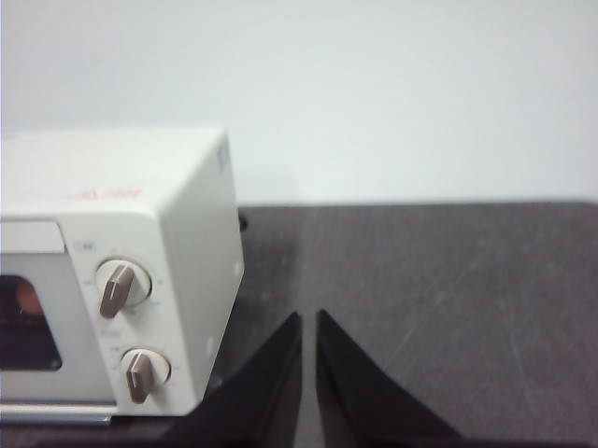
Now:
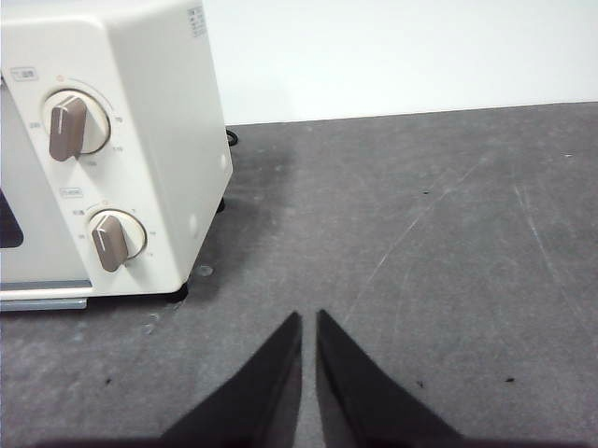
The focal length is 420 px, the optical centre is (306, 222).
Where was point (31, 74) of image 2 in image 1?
[90, 246]
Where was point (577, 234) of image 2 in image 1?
[555, 359]
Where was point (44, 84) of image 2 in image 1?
[100, 254]
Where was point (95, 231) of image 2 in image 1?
[129, 371]
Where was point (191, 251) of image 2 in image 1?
[206, 372]
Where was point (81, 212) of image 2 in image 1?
[117, 349]
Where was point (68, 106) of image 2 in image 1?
[120, 279]
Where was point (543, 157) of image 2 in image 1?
[527, 265]
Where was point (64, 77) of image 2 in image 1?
[118, 250]
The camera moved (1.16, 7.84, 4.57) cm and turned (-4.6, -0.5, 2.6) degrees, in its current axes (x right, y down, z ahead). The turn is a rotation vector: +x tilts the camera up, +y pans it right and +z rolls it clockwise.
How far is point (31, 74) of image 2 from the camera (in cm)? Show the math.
Same point in image 1: (90, 246)
Lens distortion: small
Corrected for the turn = (90, 246) rotated by (4.6, 0.5, -2.6) degrees = (96, 222)
Parallax in y = 222 − 74 = 148 px
Pixels from centre = 222 − 222 = 0 px
Depth = (focal length × move down − pixels from centre × move ahead) / parallax = (420 × 7.84 − 0 × 4.57) / 148 = (3292.8 − 0) / 148 = 3292.8 / 148 = 22.2 cm
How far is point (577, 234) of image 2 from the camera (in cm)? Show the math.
Same point in image 1: (555, 359)
Lens distortion: small
Corrected for the turn = (555, 359) rotated by (4.6, 0.5, -2.6) degrees = (560, 312)
Parallax in y = 312 − 234 = 78 px
Pixels from centre = 312 − 222 = 90 px
Depth = (focal length × move down − pixels from centre × move ahead) / parallax = (420 × 7.84 − 90 × 4.57) / 78 = (3292.8 − 411.3) / 78 = 2881.5 / 78 = 36.9 cm
